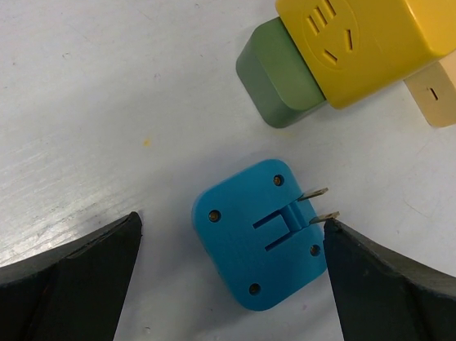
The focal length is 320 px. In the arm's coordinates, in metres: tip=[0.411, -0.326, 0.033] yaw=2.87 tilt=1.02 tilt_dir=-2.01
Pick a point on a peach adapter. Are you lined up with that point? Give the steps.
Peach adapter: at (453, 87)
Where the gripper would land, going straight down: (230, 225)
Gap right in the picture ≈ 0.120 m
Gap up in the picture ≈ 0.077 m
Picture right, in the arm's axes = (cos(yaw), sin(yaw)) = (cos(2.87), sin(2.87)) = (-0.963, 0.268)
Picture up, in the arm's axes = (-sin(yaw), cos(yaw)) = (-0.268, -0.963)
Move = gap right × picture right + gap up × picture up = 0.120 × (-0.963, 0.268) + 0.077 × (-0.268, -0.963) = (-0.136, -0.042) m
Goal = tip + move = (0.411, -0.326) + (-0.136, -0.042) = (0.275, -0.368) m
Length of the move = √((-0.136)² + (-0.042)²) = 0.142 m
Lined up (within 0.02 m)? 0.142 ≥ 0.02, so no
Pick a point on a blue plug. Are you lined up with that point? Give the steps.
Blue plug: at (261, 244)
Where the gripper would land, going straight down: (230, 225)
Gap right in the picture ≈ 0.015 m
Gap up in the picture ≈ -0.009 m
Picture right, in the arm's axes = (cos(yaw), sin(yaw)) = (cos(2.87), sin(2.87)) = (-0.963, 0.268)
Picture up, in the arm's axes = (-sin(yaw), cos(yaw)) = (-0.268, -0.963)
Move = gap right × picture right + gap up × picture up = 0.015 × (-0.963, 0.268) + (-0.009) × (-0.268, -0.963) = (-0.012, 0.013) m
Goal = tip + move = (0.411, -0.326) + (-0.012, 0.013) = (0.399, -0.313) m
Length of the move = √((-0.012)² + 0.013²) = 0.018 m
Lined up (within 0.02 m)? 0.018 < 0.02, so yes
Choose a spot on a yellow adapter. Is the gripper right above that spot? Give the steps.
Yellow adapter: at (376, 38)
Where the gripper would land, going straight down: (230, 225)
Gap right in the picture ≈ 0.035 m
Gap up in the picture ≈ 0.063 m
Picture right, in the arm's axes = (cos(yaw), sin(yaw)) = (cos(2.87), sin(2.87)) = (-0.963, 0.268)
Picture up, in the arm's axes = (-sin(yaw), cos(yaw)) = (-0.268, -0.963)
Move = gap right × picture right + gap up × picture up = 0.035 × (-0.963, 0.268) + 0.063 × (-0.268, -0.963) = (-0.051, -0.051) m
Goal = tip + move = (0.411, -0.326) + (-0.051, -0.051) = (0.360, -0.377) m
Length of the move = √((-0.051)² + (-0.051)²) = 0.072 m
Lined up (within 0.02 m)? 0.072 ≥ 0.02, so no
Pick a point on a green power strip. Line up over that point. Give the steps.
Green power strip: at (278, 71)
Where the gripper would land, going straight down: (230, 225)
Gap right in the picture ≈ 0.017 m
Gap up in the picture ≈ 0.070 m
Picture right, in the arm's axes = (cos(yaw), sin(yaw)) = (cos(2.87), sin(2.87)) = (-0.963, 0.268)
Picture up, in the arm's axes = (-sin(yaw), cos(yaw)) = (-0.268, -0.963)
Move = gap right × picture right + gap up × picture up = 0.017 × (-0.963, 0.268) + 0.070 × (-0.268, -0.963) = (-0.035, -0.063) m
Goal = tip + move = (0.411, -0.326) + (-0.035, -0.063) = (0.376, -0.389) m
Length of the move = √((-0.035)² + (-0.063)²) = 0.072 m
Lined up before the move (within 0.02 m)? 0.072 ≥ 0.02, so no
